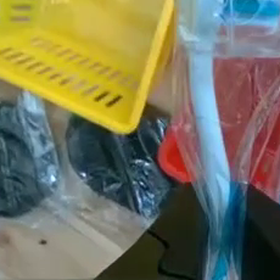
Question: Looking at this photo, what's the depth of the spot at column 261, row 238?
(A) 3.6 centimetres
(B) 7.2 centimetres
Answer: B

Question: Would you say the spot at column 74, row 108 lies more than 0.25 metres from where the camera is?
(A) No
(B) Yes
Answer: A

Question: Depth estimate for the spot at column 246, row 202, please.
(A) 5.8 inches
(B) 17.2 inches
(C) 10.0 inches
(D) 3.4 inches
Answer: D

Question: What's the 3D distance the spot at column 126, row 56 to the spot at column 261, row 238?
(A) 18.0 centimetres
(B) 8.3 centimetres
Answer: A

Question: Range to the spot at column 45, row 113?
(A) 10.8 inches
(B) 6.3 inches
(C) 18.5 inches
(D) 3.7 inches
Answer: A

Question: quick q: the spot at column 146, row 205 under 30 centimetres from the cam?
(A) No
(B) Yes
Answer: B

